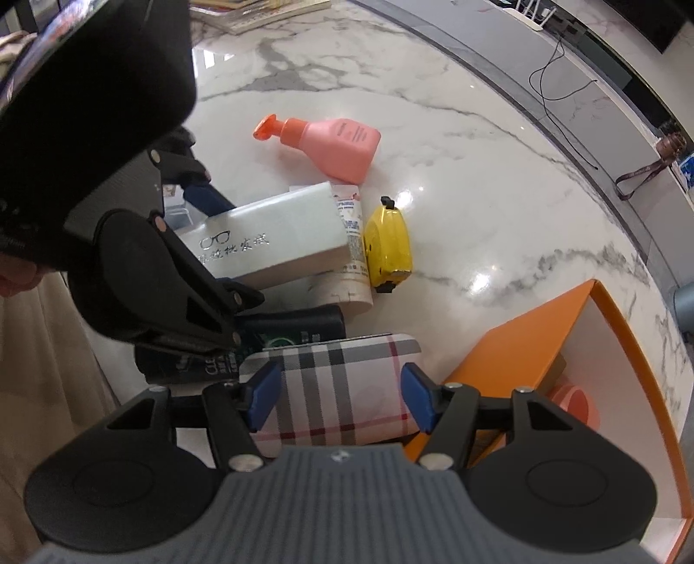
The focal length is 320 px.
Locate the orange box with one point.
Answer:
[542, 343]

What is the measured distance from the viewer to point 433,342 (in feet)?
0.786

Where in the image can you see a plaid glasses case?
(334,382)

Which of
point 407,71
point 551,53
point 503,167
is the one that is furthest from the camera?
point 551,53

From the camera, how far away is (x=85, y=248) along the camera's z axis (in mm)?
73

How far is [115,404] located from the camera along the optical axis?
187 millimetres

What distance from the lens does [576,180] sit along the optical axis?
0.353m

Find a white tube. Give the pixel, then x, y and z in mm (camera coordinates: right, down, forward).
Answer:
(354,269), at (8, -15, 218)

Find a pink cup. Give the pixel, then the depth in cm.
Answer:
[577, 406], 16.5 cm

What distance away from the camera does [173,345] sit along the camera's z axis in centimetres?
11.6

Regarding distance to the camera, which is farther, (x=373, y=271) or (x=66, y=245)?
(x=373, y=271)

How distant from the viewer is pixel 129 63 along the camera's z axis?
36mm

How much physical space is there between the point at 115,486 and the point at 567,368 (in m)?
0.249

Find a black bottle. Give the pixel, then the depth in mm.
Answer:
(286, 336), 189 mm

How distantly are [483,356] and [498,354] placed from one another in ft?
0.067

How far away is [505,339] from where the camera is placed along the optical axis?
0.631ft

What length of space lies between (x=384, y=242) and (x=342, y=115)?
189 mm

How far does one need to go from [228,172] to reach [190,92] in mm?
231

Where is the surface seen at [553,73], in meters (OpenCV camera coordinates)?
(0.970, -0.998, 0.993)

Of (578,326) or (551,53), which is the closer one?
(578,326)

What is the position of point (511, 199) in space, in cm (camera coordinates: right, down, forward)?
(18.4, -10.0, 30.8)

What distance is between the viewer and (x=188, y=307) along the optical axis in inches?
4.80
